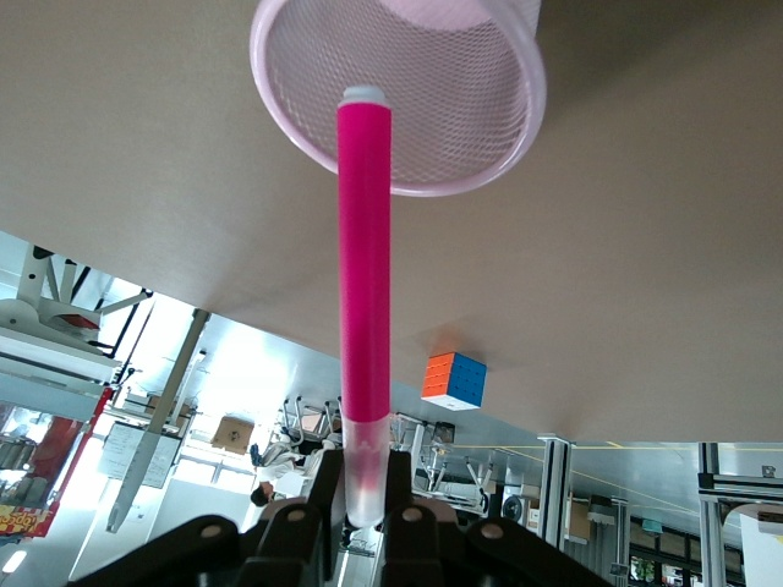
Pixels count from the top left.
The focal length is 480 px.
For the hot-pink marker at pixel (365, 270), the width is 14 mm.
A string stretched from the hot-pink marker at pixel (365, 270) to the pink cup at pixel (489, 136) would measure 88 mm.
In the depth comparison of the hot-pink marker at pixel (365, 270) and the pink cup at pixel (489, 136), the closer one is the hot-pink marker.
Tip to tip, the hot-pink marker at pixel (365, 270) measures about 128 mm.
